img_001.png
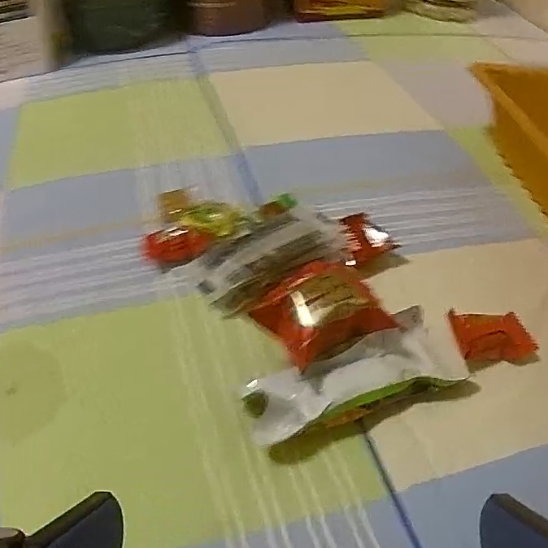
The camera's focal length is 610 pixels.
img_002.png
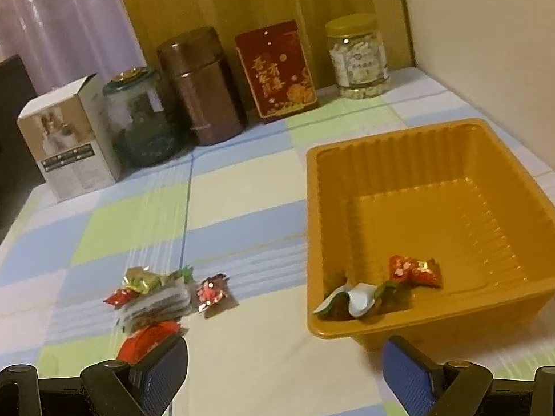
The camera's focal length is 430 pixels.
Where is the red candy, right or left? right
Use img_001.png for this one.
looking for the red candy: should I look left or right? right
